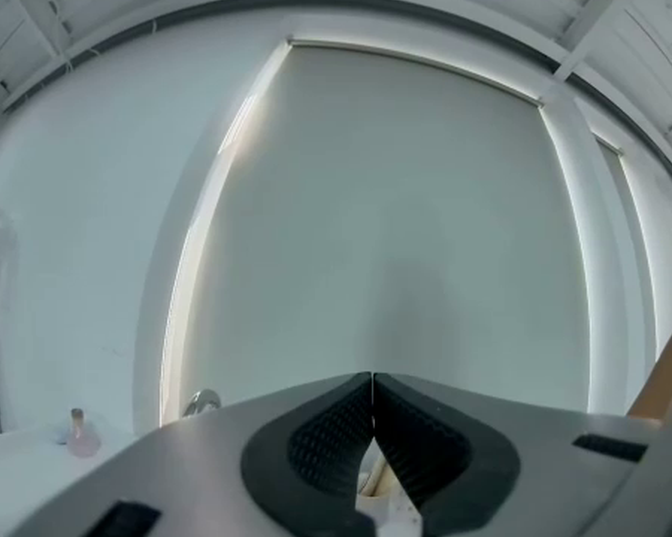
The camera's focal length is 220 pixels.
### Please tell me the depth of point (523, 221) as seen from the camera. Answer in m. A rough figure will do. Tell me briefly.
From the lens, point (523, 221) is about 0.73 m away.

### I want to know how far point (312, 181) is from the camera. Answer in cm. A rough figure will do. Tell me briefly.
Point (312, 181) sits 76 cm from the camera.

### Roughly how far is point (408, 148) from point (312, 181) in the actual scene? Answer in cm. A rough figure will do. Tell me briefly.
Point (408, 148) and point (312, 181) sit about 41 cm from each other.

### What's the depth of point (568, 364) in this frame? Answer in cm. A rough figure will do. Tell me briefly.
From the viewpoint of this photo, point (568, 364) is 59 cm away.

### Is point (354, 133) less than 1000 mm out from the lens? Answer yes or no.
Yes.

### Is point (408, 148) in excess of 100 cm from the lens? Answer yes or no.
No.

